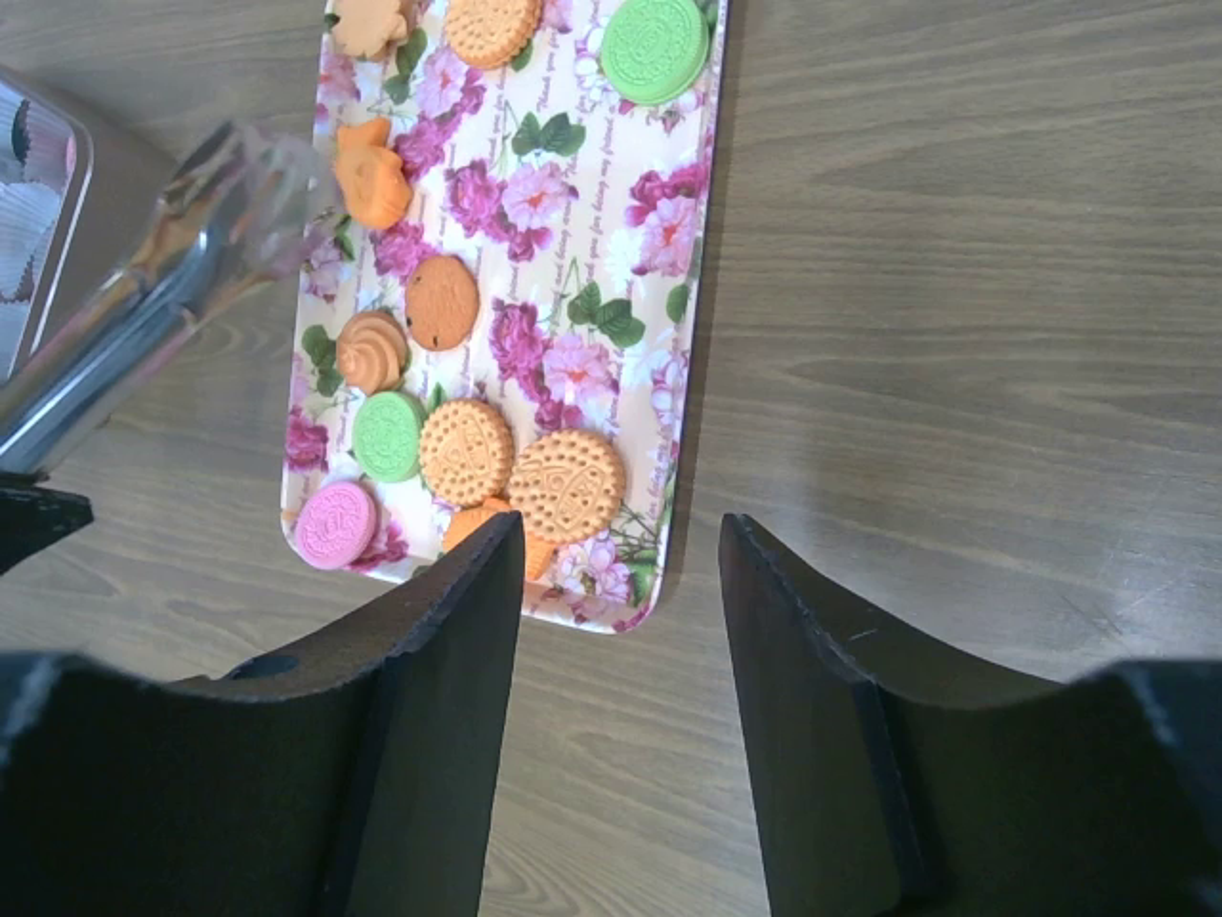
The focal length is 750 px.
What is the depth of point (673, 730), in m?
0.305
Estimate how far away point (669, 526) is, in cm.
29.8
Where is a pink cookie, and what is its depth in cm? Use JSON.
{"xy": [337, 524], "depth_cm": 36.3}
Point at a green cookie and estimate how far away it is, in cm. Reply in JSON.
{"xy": [388, 425], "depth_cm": 35.5}
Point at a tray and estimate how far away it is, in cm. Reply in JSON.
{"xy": [566, 191], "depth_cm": 32.0}
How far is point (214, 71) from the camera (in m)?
0.429
